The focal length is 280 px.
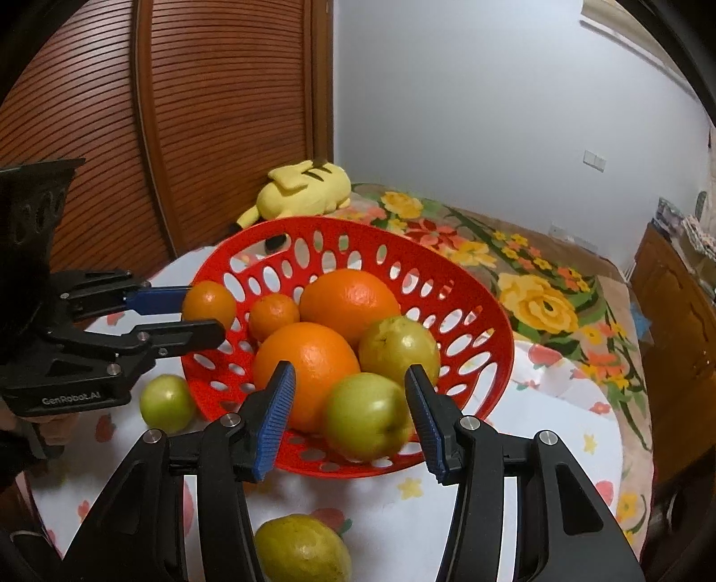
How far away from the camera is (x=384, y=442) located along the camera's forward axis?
116 millimetres

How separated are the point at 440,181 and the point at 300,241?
1841 mm

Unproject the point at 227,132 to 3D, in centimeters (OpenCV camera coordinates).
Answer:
(-40.4, -53.1, 71.5)

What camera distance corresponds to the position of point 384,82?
151.0cm

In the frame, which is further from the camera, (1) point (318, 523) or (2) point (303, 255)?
(2) point (303, 255)

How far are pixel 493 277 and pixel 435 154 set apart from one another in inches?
50.42

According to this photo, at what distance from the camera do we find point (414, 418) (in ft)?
0.322

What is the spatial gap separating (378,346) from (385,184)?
82.52 inches

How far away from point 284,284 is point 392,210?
953 mm

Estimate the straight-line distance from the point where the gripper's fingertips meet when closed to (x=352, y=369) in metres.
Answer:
0.054

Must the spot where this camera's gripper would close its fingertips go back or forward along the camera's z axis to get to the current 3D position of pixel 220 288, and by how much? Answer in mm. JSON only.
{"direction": "forward", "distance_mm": 27}

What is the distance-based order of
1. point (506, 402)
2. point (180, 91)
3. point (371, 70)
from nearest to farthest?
point (506, 402) < point (180, 91) < point (371, 70)

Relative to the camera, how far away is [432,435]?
0.253 ft

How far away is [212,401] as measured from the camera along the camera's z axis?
0.143 metres

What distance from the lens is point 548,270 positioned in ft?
2.808

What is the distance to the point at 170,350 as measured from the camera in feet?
0.387

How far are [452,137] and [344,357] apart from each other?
189.2cm

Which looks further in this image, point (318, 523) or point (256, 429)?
point (318, 523)

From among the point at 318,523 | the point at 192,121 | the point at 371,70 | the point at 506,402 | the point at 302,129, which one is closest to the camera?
the point at 318,523

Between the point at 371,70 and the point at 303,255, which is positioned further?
the point at 371,70

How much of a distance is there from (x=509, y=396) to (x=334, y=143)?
228.8 centimetres

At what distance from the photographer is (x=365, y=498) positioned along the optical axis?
167 mm

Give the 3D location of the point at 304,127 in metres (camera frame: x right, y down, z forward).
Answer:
(-0.201, -0.720, 1.010)

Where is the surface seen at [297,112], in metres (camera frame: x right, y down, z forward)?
(-0.221, -0.755, 0.934)

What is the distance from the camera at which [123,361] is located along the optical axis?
92mm

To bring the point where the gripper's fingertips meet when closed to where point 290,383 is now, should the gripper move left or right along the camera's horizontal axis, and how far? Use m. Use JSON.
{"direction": "left", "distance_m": 0.027}

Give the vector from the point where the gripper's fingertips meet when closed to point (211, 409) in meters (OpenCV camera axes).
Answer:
(-0.081, 0.028, 0.005)
